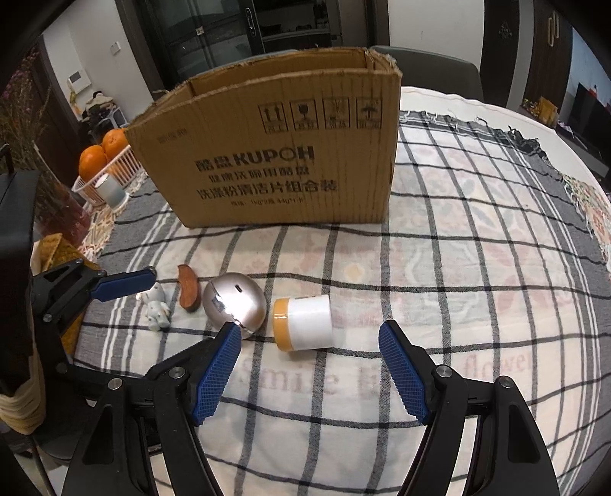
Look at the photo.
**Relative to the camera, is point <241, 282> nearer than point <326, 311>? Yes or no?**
No.

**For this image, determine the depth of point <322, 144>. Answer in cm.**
15.4 centimetres.

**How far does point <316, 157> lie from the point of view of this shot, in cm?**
16.4 centimetres.

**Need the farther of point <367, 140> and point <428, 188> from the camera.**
Point <428, 188>.

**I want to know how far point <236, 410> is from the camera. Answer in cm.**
15.8 centimetres.

